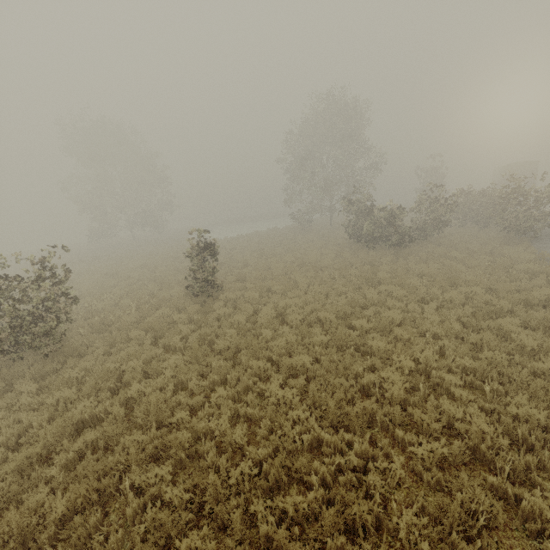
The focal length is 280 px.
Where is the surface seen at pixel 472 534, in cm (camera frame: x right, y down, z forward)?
(274, 361, 382)

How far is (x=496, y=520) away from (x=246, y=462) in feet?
12.3

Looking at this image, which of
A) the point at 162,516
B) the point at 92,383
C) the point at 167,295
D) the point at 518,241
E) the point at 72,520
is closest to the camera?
the point at 162,516

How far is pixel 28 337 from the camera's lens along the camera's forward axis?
8.59 m

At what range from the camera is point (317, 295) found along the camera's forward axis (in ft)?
38.5

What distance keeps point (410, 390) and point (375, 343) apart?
1.78 m

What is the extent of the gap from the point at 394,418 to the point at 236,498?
3367mm

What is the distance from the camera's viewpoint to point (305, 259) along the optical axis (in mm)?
19172

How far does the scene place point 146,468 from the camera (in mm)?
5137

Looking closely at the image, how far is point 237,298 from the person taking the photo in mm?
13352

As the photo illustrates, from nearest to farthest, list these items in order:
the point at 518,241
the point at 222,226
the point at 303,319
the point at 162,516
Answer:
the point at 162,516 → the point at 303,319 → the point at 518,241 → the point at 222,226

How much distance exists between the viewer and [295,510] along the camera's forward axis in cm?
437

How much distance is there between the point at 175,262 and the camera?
75.4ft

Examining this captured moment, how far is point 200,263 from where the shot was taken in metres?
13.7

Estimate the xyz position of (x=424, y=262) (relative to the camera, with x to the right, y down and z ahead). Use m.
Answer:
(8.54, -0.71, 15.74)

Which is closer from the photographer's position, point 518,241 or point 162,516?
point 162,516

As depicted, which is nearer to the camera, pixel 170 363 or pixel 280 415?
pixel 280 415

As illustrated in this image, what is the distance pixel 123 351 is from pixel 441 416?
8.94 meters

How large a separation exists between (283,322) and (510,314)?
25.2ft

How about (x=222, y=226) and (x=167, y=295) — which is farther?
(x=222, y=226)
